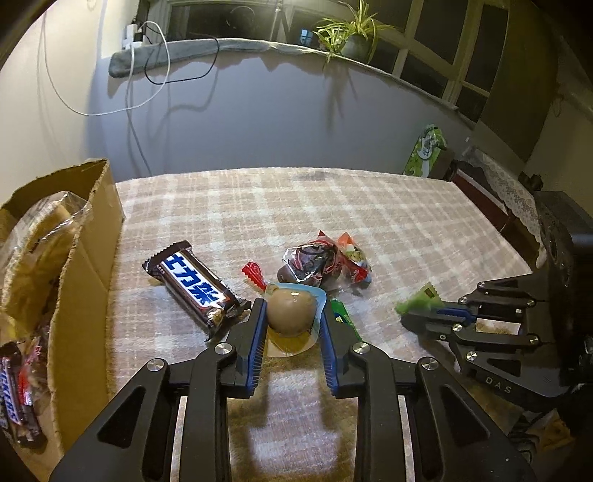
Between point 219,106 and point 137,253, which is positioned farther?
point 219,106

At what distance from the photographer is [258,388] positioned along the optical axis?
0.369ft

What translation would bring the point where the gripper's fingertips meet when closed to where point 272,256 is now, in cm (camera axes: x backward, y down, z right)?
(-5.4, -2.7, -1.6)

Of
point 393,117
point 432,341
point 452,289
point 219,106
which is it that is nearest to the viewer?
point 432,341

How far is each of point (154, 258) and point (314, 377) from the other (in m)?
0.133

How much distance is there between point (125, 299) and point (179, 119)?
22.11 inches

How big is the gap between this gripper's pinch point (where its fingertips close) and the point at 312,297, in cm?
2.3

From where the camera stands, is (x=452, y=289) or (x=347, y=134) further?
(x=347, y=134)

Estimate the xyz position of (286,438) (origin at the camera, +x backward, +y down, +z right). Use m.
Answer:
(-0.093, 0.105, -0.003)

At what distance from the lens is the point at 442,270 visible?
213 mm

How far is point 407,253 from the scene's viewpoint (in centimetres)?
22.0

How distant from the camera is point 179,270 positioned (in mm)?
136

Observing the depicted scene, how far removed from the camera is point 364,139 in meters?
0.730

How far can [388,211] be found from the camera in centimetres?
26.7

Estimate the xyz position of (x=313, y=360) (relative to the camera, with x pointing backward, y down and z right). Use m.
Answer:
(-0.131, 0.071, 0.013)

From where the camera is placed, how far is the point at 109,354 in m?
0.100

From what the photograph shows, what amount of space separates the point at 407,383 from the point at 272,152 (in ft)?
2.319

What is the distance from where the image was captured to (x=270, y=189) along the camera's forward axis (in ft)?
0.817

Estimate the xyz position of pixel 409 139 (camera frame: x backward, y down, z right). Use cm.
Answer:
(-77.2, -43.9, 48.0)

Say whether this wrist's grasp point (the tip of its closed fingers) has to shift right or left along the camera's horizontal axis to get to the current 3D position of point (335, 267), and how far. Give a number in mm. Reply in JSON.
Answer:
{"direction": "right", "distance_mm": 30}

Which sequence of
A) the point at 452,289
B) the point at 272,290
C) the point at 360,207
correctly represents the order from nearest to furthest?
the point at 272,290 < the point at 452,289 < the point at 360,207

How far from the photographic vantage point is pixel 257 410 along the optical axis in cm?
10.3

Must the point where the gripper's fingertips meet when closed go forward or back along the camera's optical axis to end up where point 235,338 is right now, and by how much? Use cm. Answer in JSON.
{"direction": "back", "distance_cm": 4.3}

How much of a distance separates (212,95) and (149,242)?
51.2cm

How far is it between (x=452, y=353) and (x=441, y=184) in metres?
0.375

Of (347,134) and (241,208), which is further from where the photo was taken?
(347,134)

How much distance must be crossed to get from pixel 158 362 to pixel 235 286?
0.094 m
